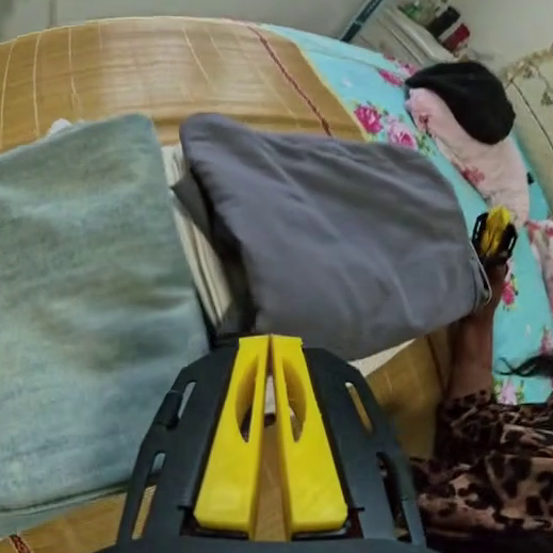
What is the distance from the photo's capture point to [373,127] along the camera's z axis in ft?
2.146

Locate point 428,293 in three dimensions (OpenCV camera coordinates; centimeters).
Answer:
(17.9, 1.4, 33.0)

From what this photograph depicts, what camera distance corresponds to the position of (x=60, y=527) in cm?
20.4

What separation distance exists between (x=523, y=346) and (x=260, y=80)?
37.28 inches

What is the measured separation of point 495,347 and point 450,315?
0.431 metres

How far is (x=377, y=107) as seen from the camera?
2.309 feet

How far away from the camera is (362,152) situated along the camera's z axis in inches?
14.30

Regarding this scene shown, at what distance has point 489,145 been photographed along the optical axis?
0.778m

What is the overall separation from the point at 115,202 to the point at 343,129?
53.0 cm

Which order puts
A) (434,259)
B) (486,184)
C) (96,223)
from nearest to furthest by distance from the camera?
(96,223)
(434,259)
(486,184)

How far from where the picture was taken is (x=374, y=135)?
2.104ft

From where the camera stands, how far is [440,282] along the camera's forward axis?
0.342 m

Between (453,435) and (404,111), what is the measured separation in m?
0.817

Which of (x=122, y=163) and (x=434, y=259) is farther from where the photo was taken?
(x=434, y=259)

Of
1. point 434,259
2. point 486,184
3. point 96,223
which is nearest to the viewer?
point 96,223

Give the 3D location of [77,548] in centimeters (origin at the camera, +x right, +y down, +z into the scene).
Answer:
(-23.8, 30.5, 20.1)

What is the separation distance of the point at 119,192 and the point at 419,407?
0.524 m

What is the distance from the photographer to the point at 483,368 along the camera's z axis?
18.22 inches

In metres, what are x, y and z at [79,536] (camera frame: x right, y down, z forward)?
(-0.233, 0.289, 0.209)

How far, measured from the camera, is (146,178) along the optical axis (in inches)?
9.06

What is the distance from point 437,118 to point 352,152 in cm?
61.3

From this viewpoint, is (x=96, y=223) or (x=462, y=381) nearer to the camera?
(x=96, y=223)

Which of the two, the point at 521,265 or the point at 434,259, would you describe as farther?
the point at 521,265
